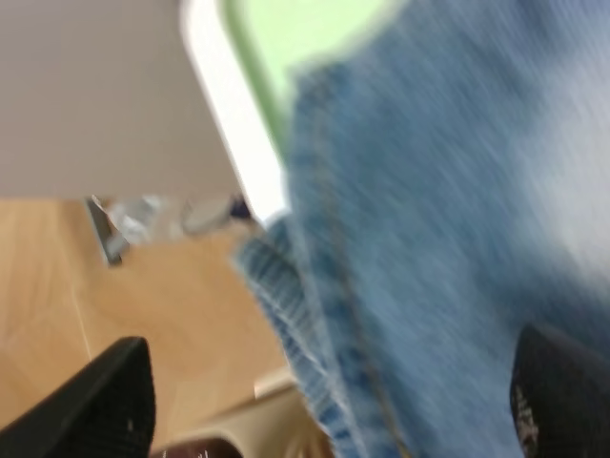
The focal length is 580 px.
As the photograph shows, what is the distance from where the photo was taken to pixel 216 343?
1.314 meters

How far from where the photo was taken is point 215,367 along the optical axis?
131.8 centimetres

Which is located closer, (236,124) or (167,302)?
(236,124)

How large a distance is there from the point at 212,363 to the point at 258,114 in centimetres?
110.6

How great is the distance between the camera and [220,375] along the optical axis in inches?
51.55

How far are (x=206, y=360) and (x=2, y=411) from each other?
41.22 inches

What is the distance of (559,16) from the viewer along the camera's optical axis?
0.665 feet

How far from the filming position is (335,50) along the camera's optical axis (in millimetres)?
269

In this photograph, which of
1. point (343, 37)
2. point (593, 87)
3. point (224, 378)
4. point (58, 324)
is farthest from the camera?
point (58, 324)

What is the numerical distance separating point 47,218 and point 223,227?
77.1 cm

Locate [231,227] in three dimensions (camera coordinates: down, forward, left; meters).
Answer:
(0.001, 1.266, 0.162)

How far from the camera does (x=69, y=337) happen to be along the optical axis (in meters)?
1.697

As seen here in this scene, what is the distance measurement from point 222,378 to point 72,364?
621 millimetres

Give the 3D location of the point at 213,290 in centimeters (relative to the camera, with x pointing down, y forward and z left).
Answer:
(14.4, 131.9, 21.0)

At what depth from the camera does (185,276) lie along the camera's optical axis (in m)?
1.375

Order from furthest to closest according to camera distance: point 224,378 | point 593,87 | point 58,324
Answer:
point 58,324 → point 224,378 → point 593,87

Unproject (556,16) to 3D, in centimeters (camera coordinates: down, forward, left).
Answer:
(-7.3, 20.4, -8.7)

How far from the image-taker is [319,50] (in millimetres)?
276

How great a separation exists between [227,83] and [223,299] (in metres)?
1.023

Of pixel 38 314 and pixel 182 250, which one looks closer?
pixel 182 250

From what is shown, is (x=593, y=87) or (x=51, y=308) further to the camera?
(x=51, y=308)

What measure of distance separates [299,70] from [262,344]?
100.6 cm

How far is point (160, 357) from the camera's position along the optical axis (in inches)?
56.58
